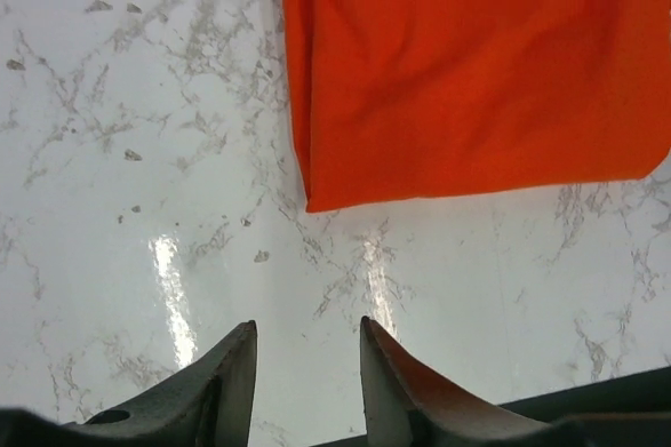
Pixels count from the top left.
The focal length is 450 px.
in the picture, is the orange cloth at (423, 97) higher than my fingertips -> yes
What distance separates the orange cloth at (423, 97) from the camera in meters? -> 0.273 m
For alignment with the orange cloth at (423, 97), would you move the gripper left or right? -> right
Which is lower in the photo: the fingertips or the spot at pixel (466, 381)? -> the spot at pixel (466, 381)
